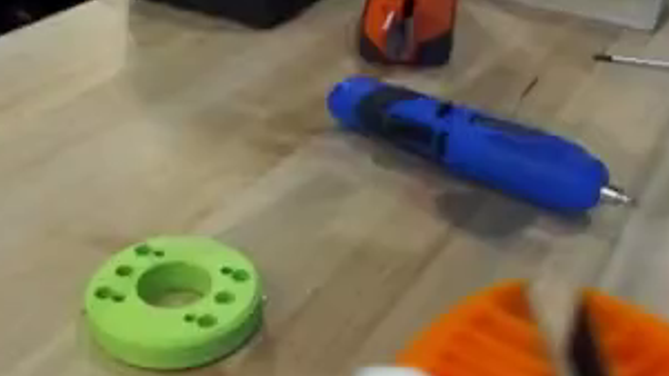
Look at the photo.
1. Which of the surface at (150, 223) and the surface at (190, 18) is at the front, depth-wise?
surface at (150, 223)
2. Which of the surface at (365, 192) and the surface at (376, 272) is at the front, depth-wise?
surface at (376, 272)
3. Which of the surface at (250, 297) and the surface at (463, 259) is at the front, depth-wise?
surface at (250, 297)
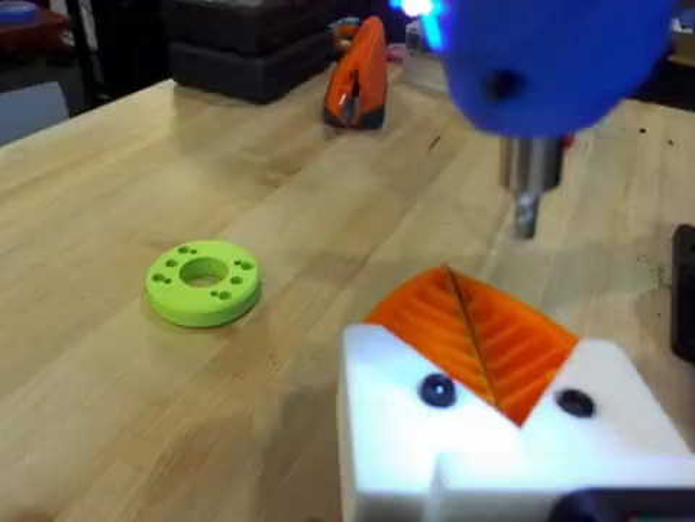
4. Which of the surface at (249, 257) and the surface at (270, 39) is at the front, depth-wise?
surface at (249, 257)
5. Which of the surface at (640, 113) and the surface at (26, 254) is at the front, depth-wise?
surface at (26, 254)
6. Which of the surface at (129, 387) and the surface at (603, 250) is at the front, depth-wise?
surface at (129, 387)
